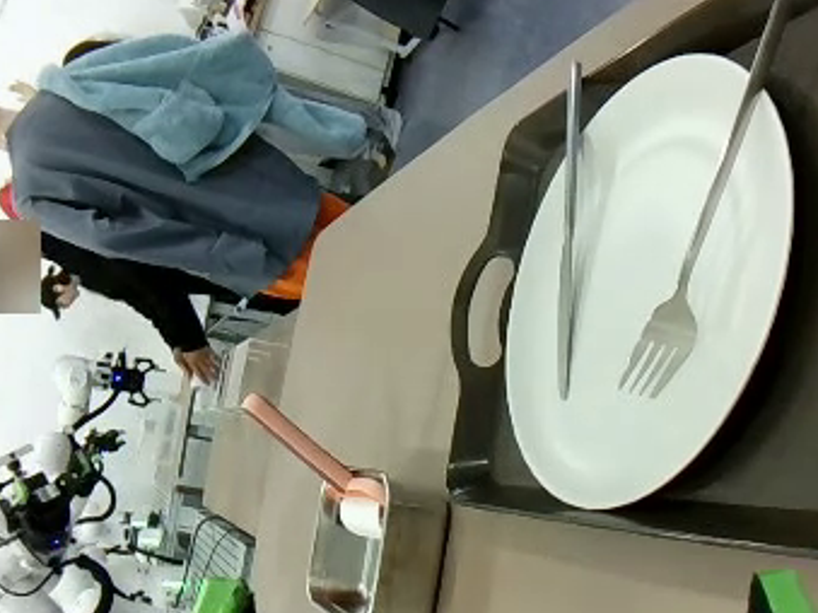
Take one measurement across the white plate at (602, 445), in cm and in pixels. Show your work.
True span ≈ 25.4 cm
Edge pixels: (575, 505), (724, 59)
Apparent span = √((724 − 575)² + (505 − 59)²) = 470 px
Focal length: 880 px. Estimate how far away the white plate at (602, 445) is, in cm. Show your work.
Depth = focal length × true span ÷ apparent span = 880 × 25.4 ÷ 470 = 47.6 cm
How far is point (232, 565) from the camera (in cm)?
224.8
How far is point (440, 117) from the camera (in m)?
3.581
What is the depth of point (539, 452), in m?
0.521
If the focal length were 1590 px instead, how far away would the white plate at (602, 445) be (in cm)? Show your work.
Depth = focal length × true span ÷ apparent span = 1590 × 25.4 ÷ 470 = 85.9 cm
